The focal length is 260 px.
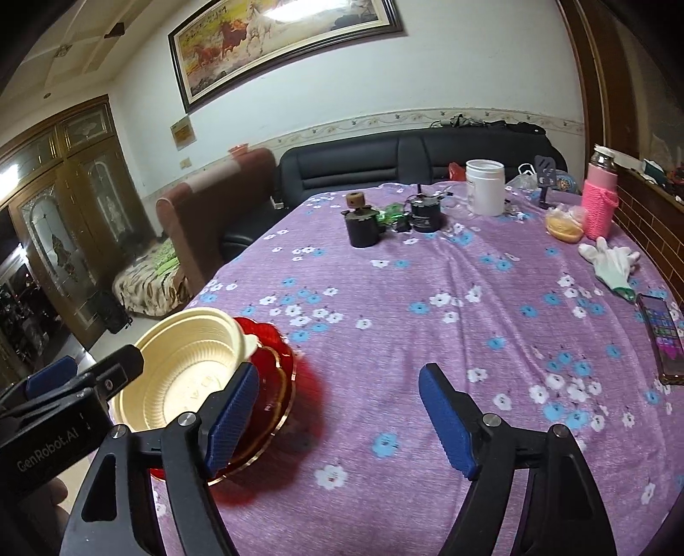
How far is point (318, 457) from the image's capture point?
193mm

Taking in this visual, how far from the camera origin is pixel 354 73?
1.251 metres

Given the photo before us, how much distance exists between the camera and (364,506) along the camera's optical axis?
0.498 ft

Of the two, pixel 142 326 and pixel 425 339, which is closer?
pixel 425 339

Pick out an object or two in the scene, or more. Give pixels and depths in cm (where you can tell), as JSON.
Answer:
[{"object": "dark jar", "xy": [362, 226], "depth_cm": 44.0}, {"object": "phone", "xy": [660, 331]}, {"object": "pink bottle", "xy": [601, 201]}, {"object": "white tub", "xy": [485, 185], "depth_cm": 42.1}, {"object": "white glove", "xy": [611, 265]}]

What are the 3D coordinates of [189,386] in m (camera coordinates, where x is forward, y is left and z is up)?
(0.218, 0.146, -0.090)

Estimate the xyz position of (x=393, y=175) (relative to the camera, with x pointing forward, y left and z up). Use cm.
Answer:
(137.8, -31.9, 69.0)

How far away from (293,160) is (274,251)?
1343mm

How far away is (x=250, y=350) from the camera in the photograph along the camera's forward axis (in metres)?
0.185

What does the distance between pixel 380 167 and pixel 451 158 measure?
421mm

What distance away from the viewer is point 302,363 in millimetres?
280

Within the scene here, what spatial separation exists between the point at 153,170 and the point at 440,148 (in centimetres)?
292.1

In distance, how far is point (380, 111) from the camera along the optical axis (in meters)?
1.389

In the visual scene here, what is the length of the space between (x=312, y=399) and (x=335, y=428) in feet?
0.137

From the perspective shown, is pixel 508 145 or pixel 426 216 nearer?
pixel 426 216

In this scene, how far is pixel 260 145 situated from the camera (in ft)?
5.793

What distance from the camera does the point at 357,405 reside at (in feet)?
0.747

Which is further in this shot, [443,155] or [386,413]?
[443,155]
